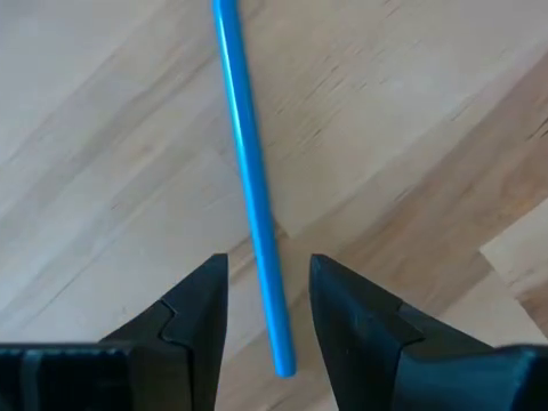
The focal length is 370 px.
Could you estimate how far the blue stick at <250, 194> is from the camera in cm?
About 12.3cm.
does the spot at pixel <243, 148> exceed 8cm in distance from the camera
Yes.
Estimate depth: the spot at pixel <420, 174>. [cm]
About 12.7cm.
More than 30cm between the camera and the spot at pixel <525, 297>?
No.
